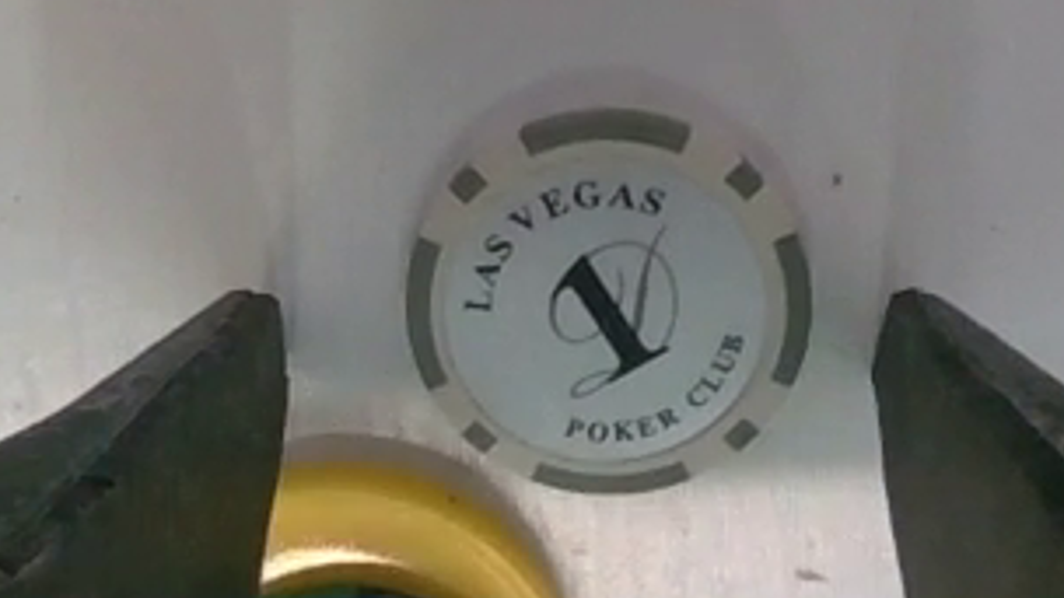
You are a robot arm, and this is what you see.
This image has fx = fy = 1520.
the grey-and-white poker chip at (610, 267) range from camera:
15.2 centimetres.
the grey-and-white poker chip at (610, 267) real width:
4.1 centimetres.
